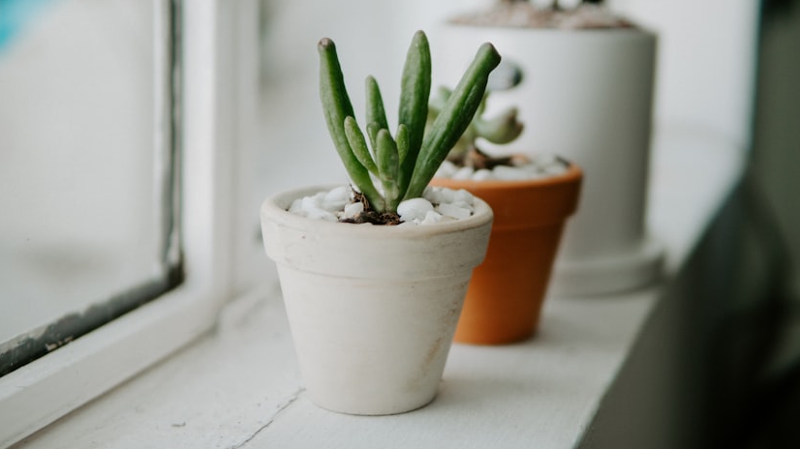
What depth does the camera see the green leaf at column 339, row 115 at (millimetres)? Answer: It's about 464 millimetres away.
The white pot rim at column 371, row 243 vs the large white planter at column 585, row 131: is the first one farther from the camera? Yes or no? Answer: no
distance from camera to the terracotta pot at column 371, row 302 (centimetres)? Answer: About 45.8 centimetres.
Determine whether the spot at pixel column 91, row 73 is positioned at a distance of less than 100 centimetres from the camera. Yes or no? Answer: yes
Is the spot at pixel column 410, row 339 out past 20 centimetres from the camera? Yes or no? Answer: yes
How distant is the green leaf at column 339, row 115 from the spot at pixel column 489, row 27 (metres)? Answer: Estimated: 0.184 metres.
